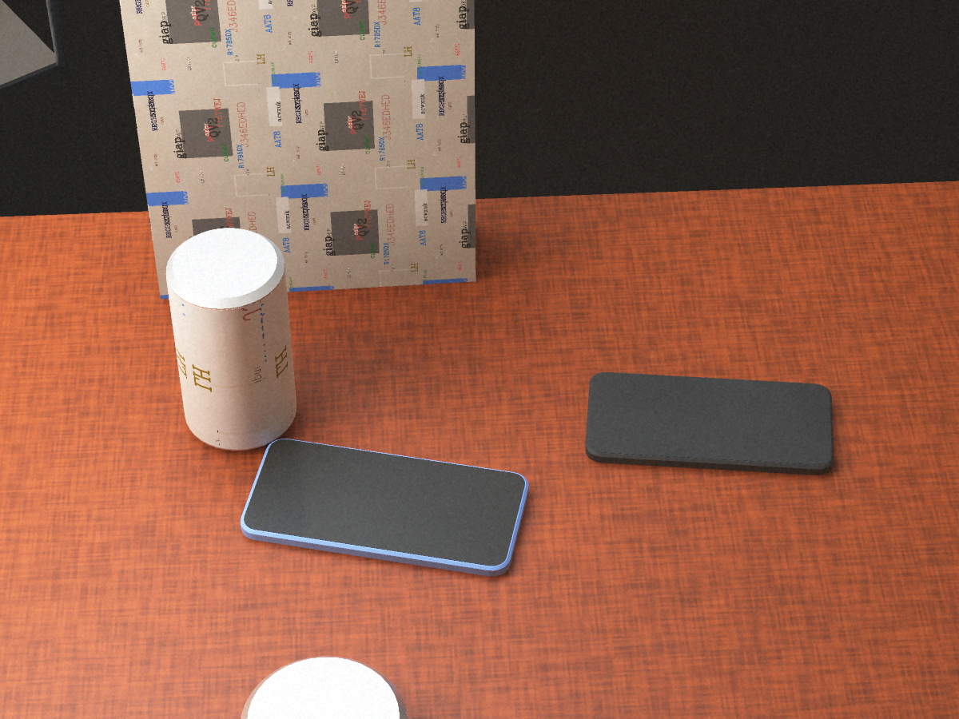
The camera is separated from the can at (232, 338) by 1.27 metres.
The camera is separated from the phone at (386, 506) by 1.30 metres.
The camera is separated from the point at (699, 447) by 1.33 metres.
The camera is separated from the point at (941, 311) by 1.42 metres.
